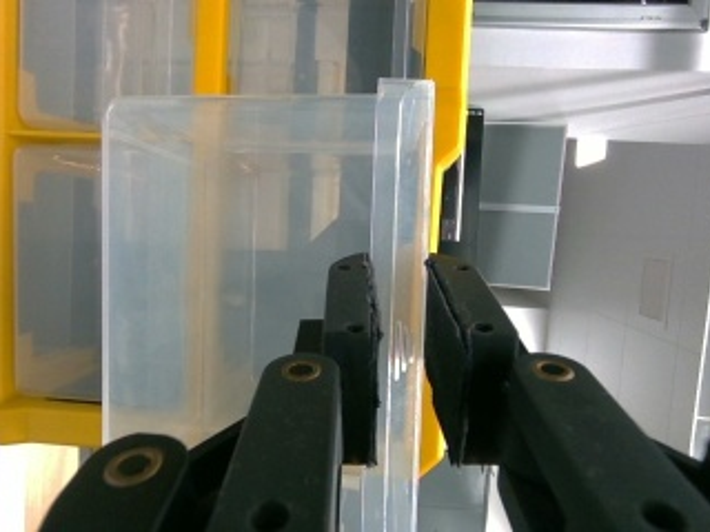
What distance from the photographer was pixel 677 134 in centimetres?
183.9

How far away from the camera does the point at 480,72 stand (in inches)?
55.32

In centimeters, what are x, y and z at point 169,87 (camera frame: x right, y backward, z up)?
(-7.8, -20.4, 7.6)

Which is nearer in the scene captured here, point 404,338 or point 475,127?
point 404,338

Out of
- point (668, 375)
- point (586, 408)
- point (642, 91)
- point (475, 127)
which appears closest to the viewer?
point (586, 408)

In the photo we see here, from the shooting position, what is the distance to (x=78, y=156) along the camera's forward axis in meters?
0.21

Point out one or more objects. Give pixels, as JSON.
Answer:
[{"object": "clear drawer", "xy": [234, 244]}]

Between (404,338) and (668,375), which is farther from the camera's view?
(668,375)

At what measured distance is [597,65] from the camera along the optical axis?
130.3 centimetres

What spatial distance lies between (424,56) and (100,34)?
14.0 cm

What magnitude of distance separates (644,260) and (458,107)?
2336 millimetres

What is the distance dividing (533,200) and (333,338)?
78.52 inches

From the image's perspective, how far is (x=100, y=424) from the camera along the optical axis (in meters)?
0.21

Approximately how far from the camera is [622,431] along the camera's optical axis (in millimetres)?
57

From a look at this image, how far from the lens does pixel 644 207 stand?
2095 mm

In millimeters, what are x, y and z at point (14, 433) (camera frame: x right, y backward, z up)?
(-149, -210, -73)

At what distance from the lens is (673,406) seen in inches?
84.89

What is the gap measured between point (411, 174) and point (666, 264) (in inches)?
93.36
